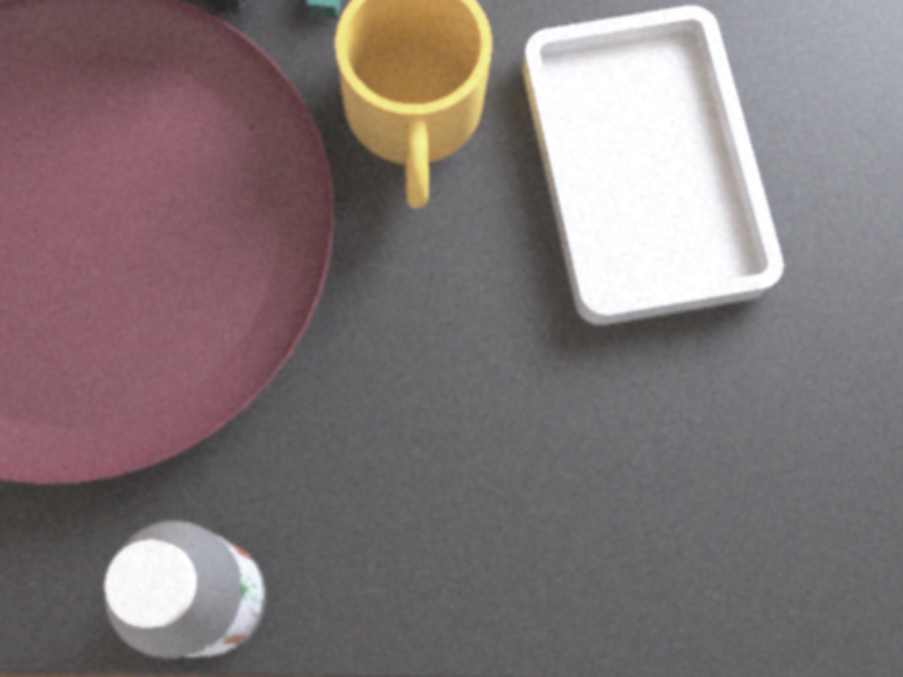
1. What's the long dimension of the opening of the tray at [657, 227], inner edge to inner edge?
about 14 cm
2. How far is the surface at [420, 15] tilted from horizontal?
about 89°
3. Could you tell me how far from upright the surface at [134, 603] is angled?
about 90°
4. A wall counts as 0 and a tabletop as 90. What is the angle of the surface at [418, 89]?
about 90°
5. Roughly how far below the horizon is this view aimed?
about 76°
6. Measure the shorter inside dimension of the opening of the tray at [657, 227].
about 9 cm
